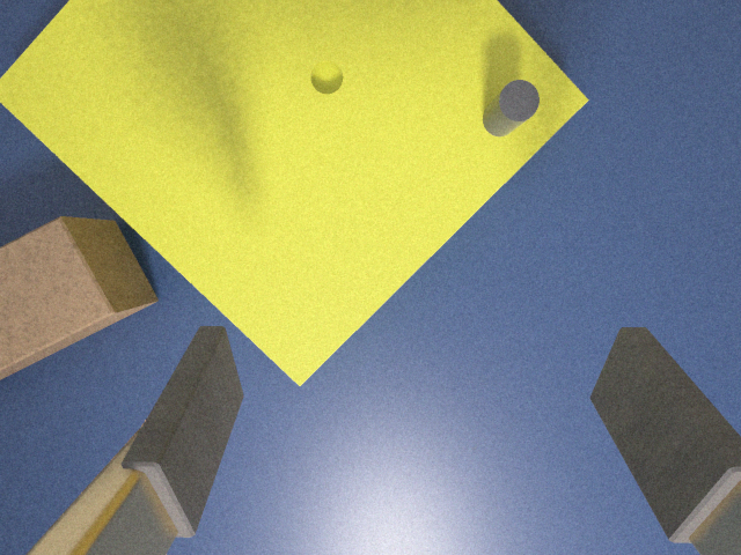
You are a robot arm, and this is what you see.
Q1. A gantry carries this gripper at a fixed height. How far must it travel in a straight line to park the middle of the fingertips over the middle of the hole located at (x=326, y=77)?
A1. 0.091 m.

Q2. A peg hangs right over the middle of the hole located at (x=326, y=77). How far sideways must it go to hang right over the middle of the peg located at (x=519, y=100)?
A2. 0.063 m.

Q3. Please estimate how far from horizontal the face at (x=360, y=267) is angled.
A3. 0°.

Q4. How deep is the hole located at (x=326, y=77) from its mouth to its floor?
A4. 0.006 m.

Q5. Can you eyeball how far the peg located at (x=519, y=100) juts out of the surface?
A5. 0.018 m.

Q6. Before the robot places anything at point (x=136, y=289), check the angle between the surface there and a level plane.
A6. 90°.

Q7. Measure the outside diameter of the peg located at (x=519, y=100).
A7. 0.013 m.

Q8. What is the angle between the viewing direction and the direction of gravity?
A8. 5°.

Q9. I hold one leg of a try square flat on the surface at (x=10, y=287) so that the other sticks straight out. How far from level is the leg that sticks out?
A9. 90°.

